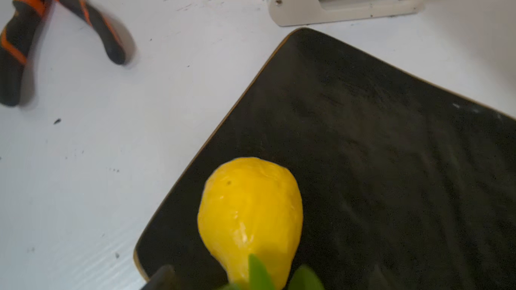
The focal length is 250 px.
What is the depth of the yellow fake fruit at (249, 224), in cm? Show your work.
Actual size ≈ 5.2 cm
Edge pixels: (198, 213), (300, 236)
Apparent size = √((300 − 198)² + (236 − 213)²) = 105 px
Distance = focal length × actual size ÷ apparent size = 250 × 5.2 ÷ 105 = 12.4 cm
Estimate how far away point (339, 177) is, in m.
0.17
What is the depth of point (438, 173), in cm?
16.9
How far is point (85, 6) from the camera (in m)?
0.22
